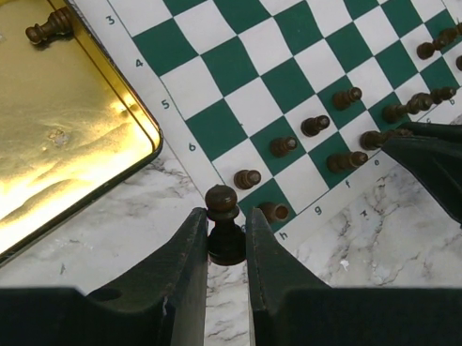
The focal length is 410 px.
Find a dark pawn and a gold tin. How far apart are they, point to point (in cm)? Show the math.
Dark pawn: pixel (225, 238), depth ≈ 13.9 cm
Gold tin: pixel (2, 126), depth ≈ 26.5 cm
Offset across the image ≈ 16.2 cm
Depth offset = 26.5 − 13.9 = 12.6 cm
Straight-line distance = √(offset across the image² + depth offset²) = √(16.2² + 12.6²) = 20.5 cm
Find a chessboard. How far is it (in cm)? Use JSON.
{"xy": [251, 25], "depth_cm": 33.4}
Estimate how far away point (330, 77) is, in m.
0.35
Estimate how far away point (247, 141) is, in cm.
32.2
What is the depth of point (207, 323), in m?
0.30
